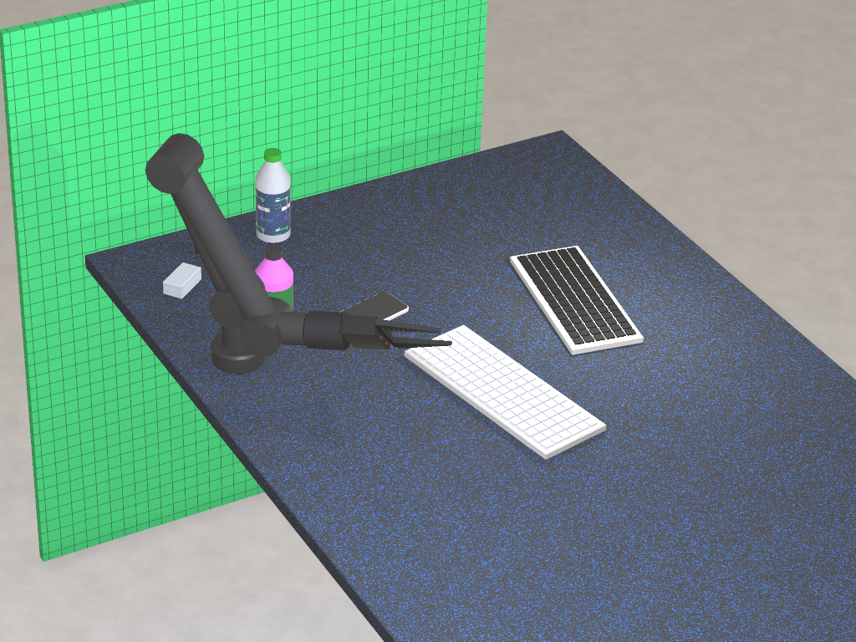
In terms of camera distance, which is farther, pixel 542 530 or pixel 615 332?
pixel 615 332

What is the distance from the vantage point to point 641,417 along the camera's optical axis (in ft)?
13.262

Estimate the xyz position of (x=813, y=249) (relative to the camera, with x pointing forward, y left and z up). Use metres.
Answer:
(6.231, -0.969, 0.180)

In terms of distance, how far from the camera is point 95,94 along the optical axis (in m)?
4.621

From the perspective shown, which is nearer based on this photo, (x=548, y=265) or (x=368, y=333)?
(x=368, y=333)

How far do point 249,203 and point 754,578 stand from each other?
1.606 meters

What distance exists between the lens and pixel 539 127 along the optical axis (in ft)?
21.983

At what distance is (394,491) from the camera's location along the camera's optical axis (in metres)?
3.865

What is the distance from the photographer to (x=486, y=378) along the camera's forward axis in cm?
409.2

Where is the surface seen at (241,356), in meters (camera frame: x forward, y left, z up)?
(4.092, 0.308, -0.059)

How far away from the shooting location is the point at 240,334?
4036 millimetres

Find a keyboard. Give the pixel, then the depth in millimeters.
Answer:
(576,300), 4290 millimeters

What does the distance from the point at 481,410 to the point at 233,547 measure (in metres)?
1.311

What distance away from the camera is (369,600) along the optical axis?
364.9 centimetres

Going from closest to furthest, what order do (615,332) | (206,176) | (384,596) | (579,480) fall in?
1. (384,596)
2. (579,480)
3. (615,332)
4. (206,176)

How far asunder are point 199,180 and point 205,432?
130.7 centimetres

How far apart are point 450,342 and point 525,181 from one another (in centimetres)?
71.6

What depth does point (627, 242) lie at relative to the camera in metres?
4.480
